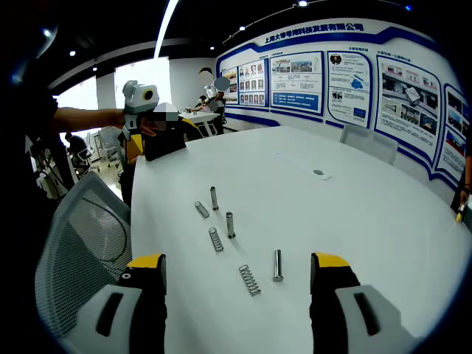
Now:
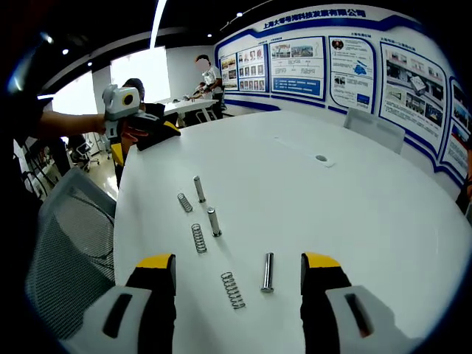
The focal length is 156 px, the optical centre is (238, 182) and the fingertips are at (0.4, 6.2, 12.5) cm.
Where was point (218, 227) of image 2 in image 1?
[233, 230]
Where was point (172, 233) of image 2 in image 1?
[191, 236]
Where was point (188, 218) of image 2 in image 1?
[205, 223]
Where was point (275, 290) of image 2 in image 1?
[284, 279]
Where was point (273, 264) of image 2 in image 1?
[281, 258]
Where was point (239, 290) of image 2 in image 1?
[255, 280]
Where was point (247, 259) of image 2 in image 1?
[258, 255]
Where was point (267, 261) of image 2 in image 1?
[276, 256]
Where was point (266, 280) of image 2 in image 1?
[276, 271]
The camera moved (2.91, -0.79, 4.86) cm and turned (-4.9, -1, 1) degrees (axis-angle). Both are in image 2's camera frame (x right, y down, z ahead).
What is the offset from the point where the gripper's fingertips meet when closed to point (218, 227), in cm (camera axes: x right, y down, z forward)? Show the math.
Same point in image 1: (233, 230)
Lens distortion: small
With the camera's turn undone = (233, 230) rotated by (4.9, 1, -1) degrees = (237, 216)
Disparity in x = 237 - 218 = 19 px
Pixels from centre = 237 - 238 = -1 px
Depth = (focal length * move right - pixels from centre * move ahead) / disparity = (156 * 2.91 - (-1) * 4.86) / 19 = (453.96 - (-4.86)) / 19 = 458.82 / 19 = 24.1 cm
Right of the camera ~ -3.2 cm
Down from the camera ~ 7.2 cm
From the fingertips = (right, down, depth) - fingertips = (-3.2, 7.2, 24.1) - (0.4, 6.2, 12.5) = (-3.6, 1.0, 11.6) cm
Between the fingers? no
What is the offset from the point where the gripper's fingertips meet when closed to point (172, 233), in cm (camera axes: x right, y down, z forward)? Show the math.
Same point in image 1: (191, 236)
Lens distortion: too large to triangulate
Depth by eye ~ 25.0 cm
Right of the camera ~ -11.7 cm
Down from the camera ~ 9.1 cm
From the fingertips = (right, down, depth) - fingertips = (-11.7, 9.1, 25.0) - (0.4, 6.2, 12.5) = (-12.1, 2.9, 12.5) cm
Between the fingers? no
